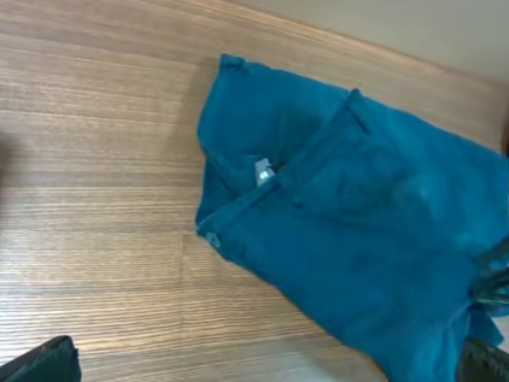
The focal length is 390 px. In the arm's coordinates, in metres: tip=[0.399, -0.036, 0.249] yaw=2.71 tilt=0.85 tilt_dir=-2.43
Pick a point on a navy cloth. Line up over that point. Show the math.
Navy cloth: at (362, 229)
Going straight down, the gripper lands at: (135, 341)
Error right in the picture ≈ 0.222 m
Error up in the picture ≈ 0.119 m
Picture right, in the arm's axes = (cos(yaw), sin(yaw)) = (cos(2.71), sin(2.71)) = (-0.908, 0.418)
Picture up, in the arm's axes = (-sin(yaw), cos(yaw)) = (-0.418, -0.908)
Move = error right · picture right + error up · picture up = 0.222 · (-0.908, 0.418) + 0.119 · (-0.418, -0.908) = (-0.251, -0.015) m
New position = tip + move = (0.399, -0.036) + (-0.251, -0.015) = (0.148, -0.051) m
Distance to move = √((-0.251)² + (-0.015)²) = 0.251 m
Already lined up (within 0.02 m)? 0.251 ≥ 0.02, so no
